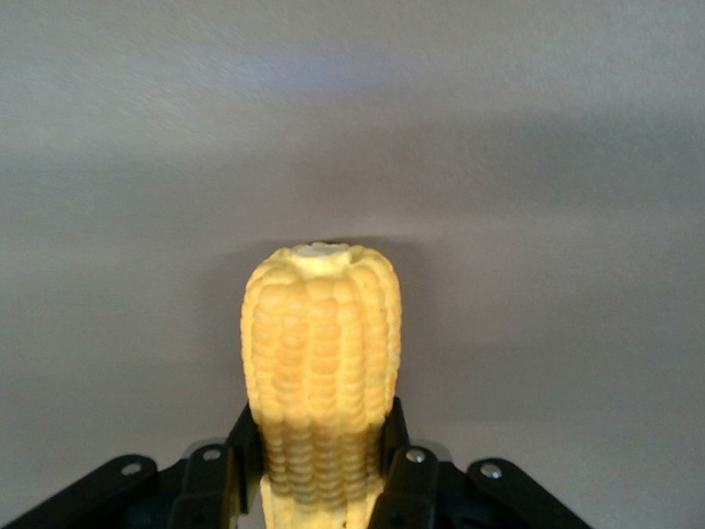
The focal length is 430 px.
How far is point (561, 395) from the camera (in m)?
0.17
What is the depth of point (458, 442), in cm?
18.3
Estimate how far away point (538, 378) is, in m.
0.17
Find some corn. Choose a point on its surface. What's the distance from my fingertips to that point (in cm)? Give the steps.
Where the fingertips would meet: pixel (327, 421), depth ≈ 16.4 cm
Corn: pixel (322, 305), depth ≈ 11.9 cm
Ahead = object depth - fingertip depth = 11.9 - 16.4 = -4.5 cm
Right of the fingertips ≈ 0.2 cm
Down from the fingertips ≈ -4.9 cm
Straight-line distance = √(ahead² + right² + down²) = √((-4.5)² + 0.2² + (-4.9)²) = 6.7 cm
